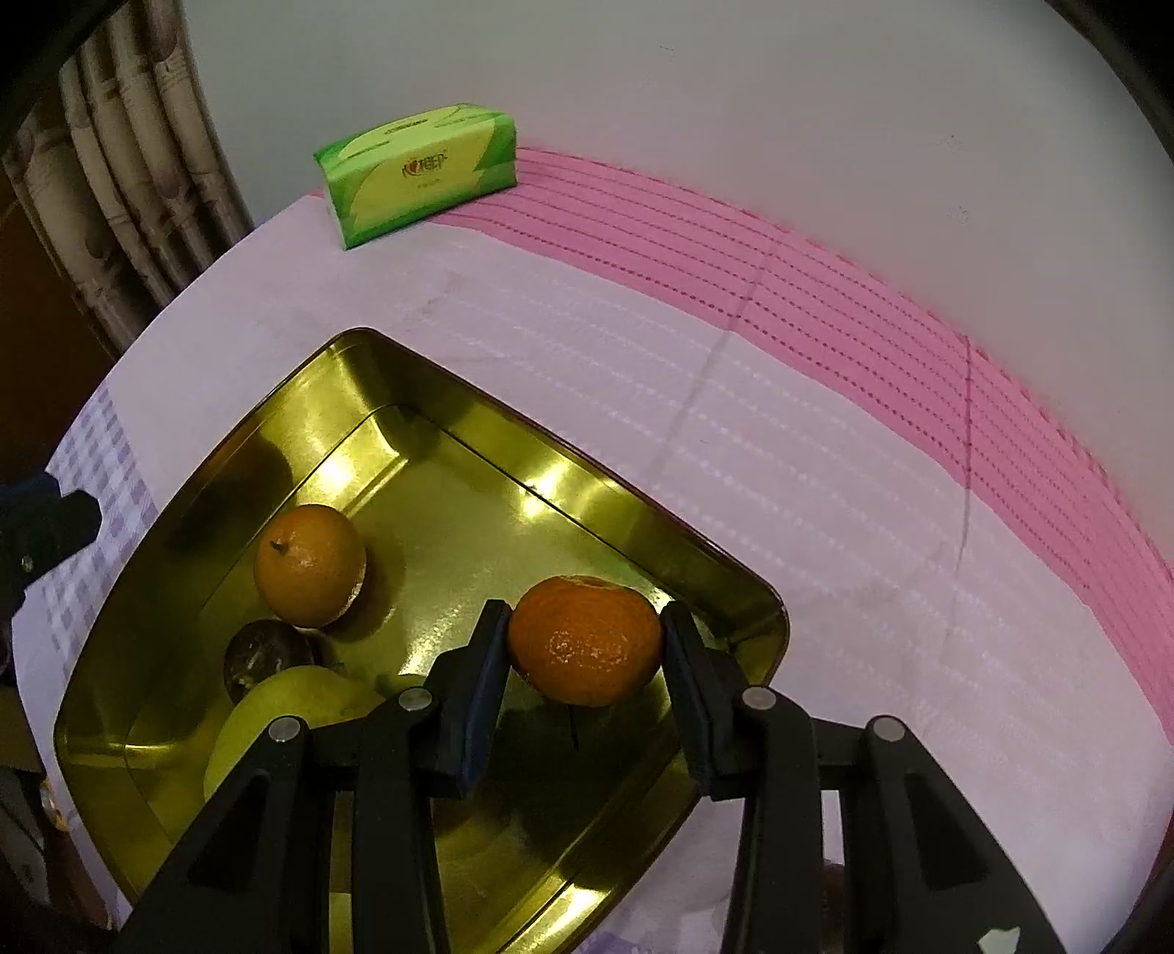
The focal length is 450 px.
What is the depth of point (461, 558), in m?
0.16
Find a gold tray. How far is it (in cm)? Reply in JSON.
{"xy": [412, 360], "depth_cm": 13.5}
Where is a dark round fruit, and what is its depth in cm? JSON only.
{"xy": [268, 659], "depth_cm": 11.5}
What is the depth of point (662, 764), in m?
0.13
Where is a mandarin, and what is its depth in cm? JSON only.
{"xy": [585, 641], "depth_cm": 9.8}
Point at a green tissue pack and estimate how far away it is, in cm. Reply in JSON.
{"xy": [419, 173], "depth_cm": 22.6}
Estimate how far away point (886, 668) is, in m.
0.14
